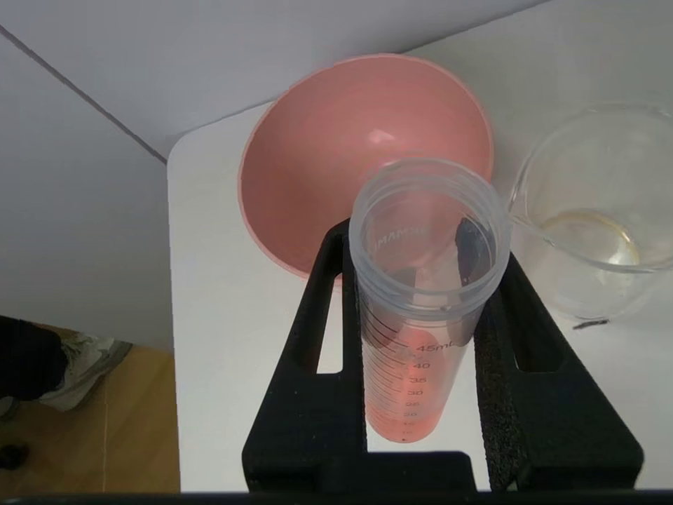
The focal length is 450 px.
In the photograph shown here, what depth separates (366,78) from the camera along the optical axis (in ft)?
0.96

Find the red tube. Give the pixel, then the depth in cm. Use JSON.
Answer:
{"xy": [414, 308], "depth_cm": 9.1}

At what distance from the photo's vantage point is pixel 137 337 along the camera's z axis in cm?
92.3

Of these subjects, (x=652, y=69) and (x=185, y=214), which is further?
(x=185, y=214)

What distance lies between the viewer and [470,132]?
0.26 meters

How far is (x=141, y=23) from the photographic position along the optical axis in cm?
30.9

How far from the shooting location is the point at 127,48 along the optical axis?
325 millimetres

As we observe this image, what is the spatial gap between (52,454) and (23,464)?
3.48 inches

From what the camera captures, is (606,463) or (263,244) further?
(263,244)

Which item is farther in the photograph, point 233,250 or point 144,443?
point 144,443

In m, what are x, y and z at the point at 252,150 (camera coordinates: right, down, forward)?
(-0.052, -0.064, 0.288)

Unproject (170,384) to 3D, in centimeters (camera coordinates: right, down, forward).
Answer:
(-42.8, 34.0, 120.9)

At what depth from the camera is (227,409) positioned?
0.32m

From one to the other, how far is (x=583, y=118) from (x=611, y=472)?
173 millimetres

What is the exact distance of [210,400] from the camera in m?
0.32

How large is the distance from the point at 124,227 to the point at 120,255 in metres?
0.08

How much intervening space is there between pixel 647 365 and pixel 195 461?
291mm

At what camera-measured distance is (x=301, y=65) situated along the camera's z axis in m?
0.36
